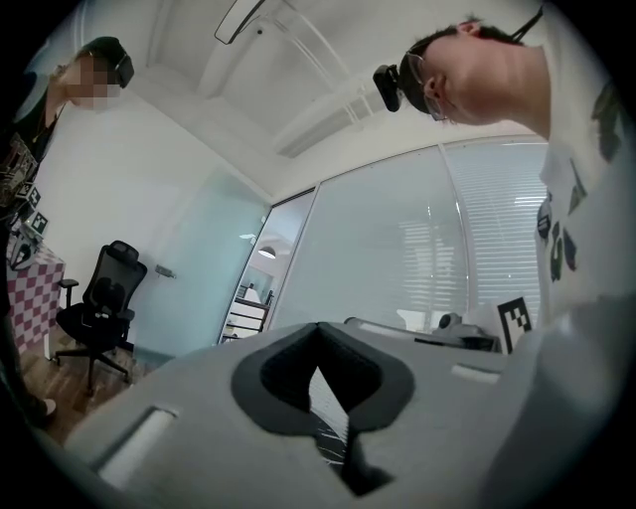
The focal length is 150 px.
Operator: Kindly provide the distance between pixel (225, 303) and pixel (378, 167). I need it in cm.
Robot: About 221.7 cm
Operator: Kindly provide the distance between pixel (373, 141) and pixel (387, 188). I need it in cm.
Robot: About 75.7 cm
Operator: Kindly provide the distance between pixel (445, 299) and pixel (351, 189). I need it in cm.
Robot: About 101.2 cm
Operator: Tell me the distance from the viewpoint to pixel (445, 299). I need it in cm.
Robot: About 49.8 cm
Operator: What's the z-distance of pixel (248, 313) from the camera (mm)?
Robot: About 2231 mm
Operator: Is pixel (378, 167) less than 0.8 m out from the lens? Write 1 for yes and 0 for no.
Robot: 0
